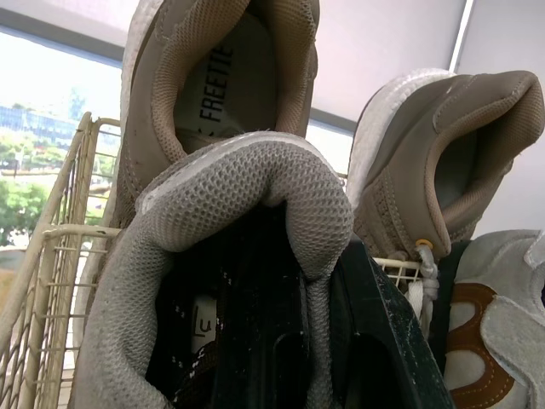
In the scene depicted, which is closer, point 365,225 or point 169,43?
point 169,43

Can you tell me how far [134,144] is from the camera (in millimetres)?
111

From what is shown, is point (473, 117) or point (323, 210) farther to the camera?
point (473, 117)

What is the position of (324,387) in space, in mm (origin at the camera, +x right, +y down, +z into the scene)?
(9, 34, 61)

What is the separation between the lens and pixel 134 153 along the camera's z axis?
112 millimetres

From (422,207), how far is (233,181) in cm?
11.5

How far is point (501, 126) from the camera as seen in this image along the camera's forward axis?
6.24 inches

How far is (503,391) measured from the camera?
0.402ft

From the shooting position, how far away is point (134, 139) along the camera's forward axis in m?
0.111

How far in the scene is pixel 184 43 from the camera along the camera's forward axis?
4.03 inches

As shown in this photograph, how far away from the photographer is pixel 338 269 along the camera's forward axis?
0.067 m

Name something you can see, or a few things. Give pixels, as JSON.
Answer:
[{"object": "grey mesh shoe", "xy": [248, 196]}]

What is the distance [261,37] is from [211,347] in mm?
103

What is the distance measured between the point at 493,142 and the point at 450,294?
3.10 inches

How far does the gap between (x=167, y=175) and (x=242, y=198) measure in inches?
0.67

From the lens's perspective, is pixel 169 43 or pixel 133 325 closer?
pixel 133 325

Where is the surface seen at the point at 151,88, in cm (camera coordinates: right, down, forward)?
(-4.0, -3.7, 10.6)

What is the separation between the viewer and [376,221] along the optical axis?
0.519 feet
